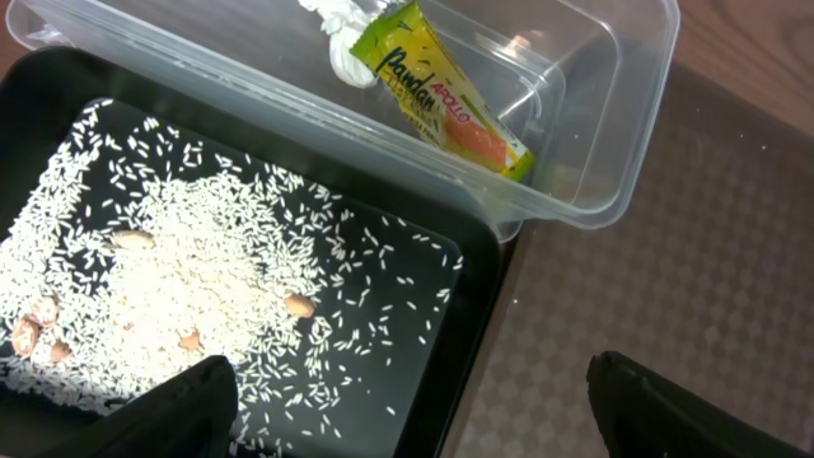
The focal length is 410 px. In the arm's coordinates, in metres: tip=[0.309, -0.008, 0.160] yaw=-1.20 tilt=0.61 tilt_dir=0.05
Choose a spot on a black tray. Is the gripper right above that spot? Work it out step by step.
Black tray: at (60, 78)
Where the gripper would land: (348, 313)
Offset right in the image ≈ -0.157 m
Offset up in the image ≈ 0.125 m
Image right, in the arm's axes = (cos(yaw), sin(yaw)) = (cos(-1.20), sin(-1.20)) = (0.362, -0.932)
Image up, in the arm's axes = (-sin(yaw), cos(yaw)) = (0.932, 0.362)
Move = offset right · image right + offset up · image up = -0.157 · (0.362, -0.932) + 0.125 · (0.932, 0.362) = (0.060, 0.192) m
Target = tip + move = (0.309, -0.008) + (0.060, 0.192) = (0.369, 0.184) m
Length of the move = √(0.060² + 0.192²) = 0.201 m
Lined up (within 0.02 m)? 0.201 ≥ 0.02, so no
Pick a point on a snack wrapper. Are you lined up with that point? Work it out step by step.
Snack wrapper: at (400, 48)
Where the gripper would land: (348, 313)
Offset right in the image ≈ 0.021 m
Offset up in the image ≈ 0.150 m
Image right, in the arm's axes = (cos(yaw), sin(yaw)) = (cos(-1.20), sin(-1.20)) = (0.362, -0.932)
Image up, in the arm's axes = (-sin(yaw), cos(yaw)) = (0.932, 0.362)
Move = offset right · image right + offset up · image up = 0.021 · (0.362, -0.932) + 0.150 · (0.932, 0.362) = (0.147, 0.035) m
Target = tip + move = (0.309, -0.008) + (0.147, 0.035) = (0.456, 0.027) m
Length of the move = √(0.147² + 0.035²) = 0.151 m
Lined up (within 0.02 m)? 0.151 ≥ 0.02, so no
